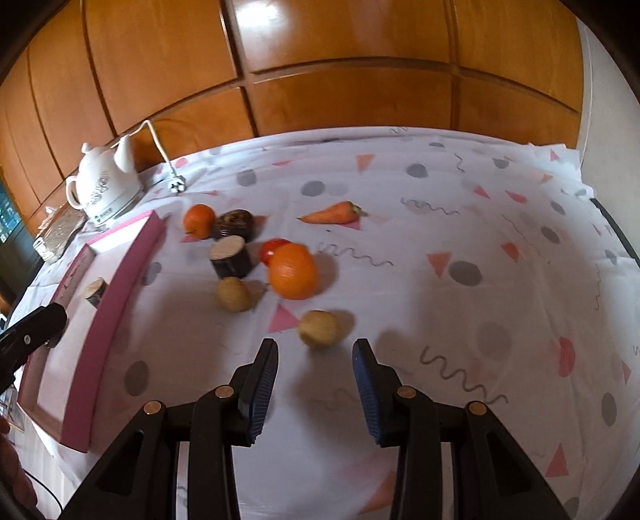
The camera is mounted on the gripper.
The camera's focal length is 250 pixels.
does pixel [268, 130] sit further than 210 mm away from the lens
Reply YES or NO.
YES
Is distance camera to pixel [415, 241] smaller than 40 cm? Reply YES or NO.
YES
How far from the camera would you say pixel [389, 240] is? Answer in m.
0.213
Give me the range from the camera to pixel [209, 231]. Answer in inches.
9.6
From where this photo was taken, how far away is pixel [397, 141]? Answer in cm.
35.5
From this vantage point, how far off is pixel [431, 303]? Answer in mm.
162
